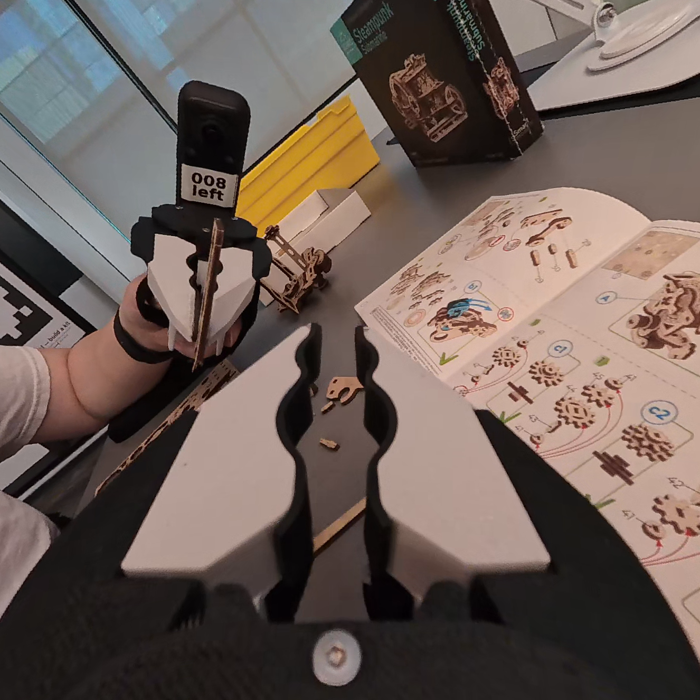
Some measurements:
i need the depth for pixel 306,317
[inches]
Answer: Estimated at 16.0 inches.
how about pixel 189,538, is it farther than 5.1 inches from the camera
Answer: no
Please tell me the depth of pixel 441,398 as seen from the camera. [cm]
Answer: I'd say 9.7 centimetres.
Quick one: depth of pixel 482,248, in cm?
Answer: 26.5 centimetres.
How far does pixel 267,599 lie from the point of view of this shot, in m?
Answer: Around 0.187 metres.
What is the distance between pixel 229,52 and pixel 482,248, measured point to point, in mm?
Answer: About 3062 millimetres.
